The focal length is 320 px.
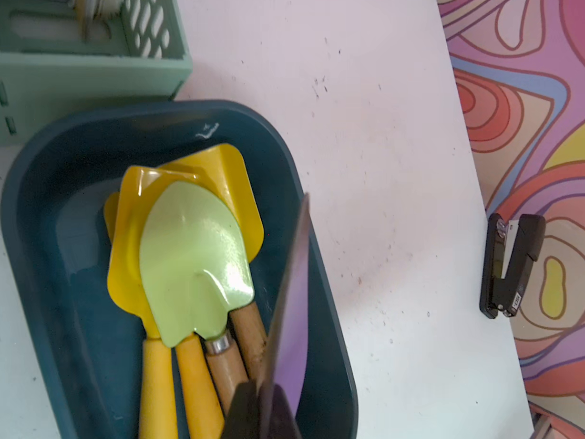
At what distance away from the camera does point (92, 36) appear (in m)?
0.204

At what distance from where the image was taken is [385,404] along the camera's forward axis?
345 mm

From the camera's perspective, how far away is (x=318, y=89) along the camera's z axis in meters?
0.345

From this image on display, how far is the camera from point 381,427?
338 mm

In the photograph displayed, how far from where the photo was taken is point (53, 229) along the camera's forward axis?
17.7 cm

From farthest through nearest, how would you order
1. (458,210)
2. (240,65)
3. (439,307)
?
(458,210) → (439,307) → (240,65)

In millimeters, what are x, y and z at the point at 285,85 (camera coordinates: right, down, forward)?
(-9, -123, 316)

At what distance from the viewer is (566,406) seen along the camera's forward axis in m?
0.571

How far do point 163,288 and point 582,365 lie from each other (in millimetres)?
650

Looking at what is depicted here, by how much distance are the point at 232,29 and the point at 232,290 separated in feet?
0.713

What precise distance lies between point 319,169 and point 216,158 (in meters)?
0.139

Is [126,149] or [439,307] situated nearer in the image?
[126,149]

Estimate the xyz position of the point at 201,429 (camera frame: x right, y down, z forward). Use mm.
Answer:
(-59, 126, 199)

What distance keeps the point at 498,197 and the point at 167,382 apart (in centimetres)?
59.5

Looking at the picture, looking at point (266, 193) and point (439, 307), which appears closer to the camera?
point (266, 193)

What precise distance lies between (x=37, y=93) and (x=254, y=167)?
0.137 meters

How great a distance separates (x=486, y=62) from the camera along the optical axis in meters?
0.567

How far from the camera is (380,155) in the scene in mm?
396

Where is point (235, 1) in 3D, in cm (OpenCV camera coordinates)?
(-5.4, -18.9, 29.2)

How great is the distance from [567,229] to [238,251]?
540 mm

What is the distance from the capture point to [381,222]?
1.249 ft

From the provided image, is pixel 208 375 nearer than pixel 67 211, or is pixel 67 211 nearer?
pixel 67 211

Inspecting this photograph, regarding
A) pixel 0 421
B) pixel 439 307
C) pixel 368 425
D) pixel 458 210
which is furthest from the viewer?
pixel 458 210
